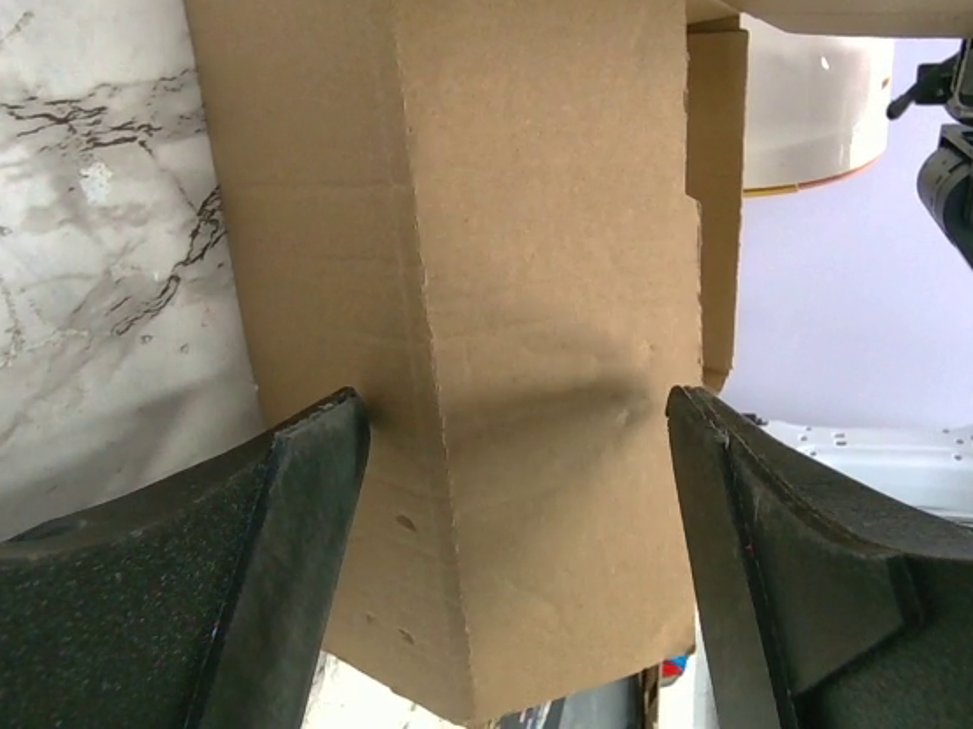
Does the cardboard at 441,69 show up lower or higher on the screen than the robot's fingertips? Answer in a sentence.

The cardboard at 441,69 is higher in the picture.

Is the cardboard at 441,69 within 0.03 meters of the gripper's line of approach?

No.

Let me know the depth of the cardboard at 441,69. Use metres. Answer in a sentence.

The cardboard at 441,69 lies at roughly 0.118 meters from the camera.

